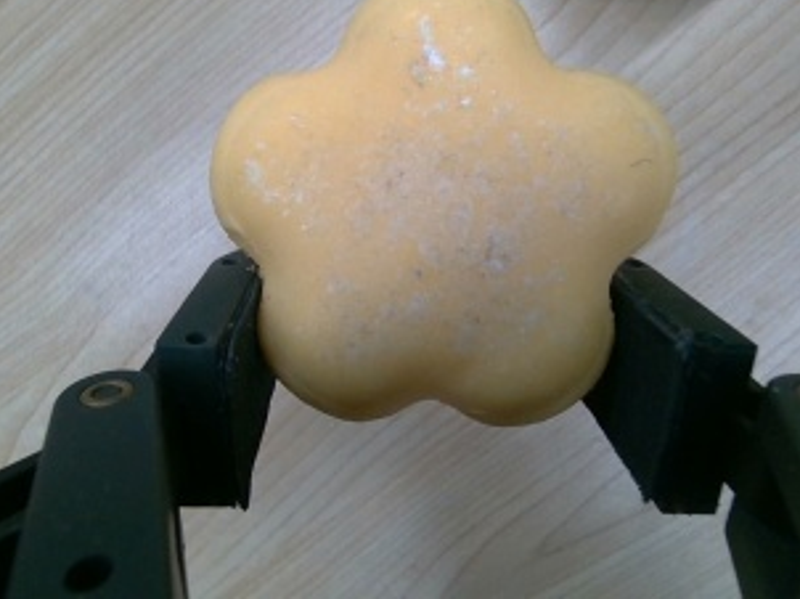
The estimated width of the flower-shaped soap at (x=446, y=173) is 6.3 cm.
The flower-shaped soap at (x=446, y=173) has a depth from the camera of 7.6 cm.
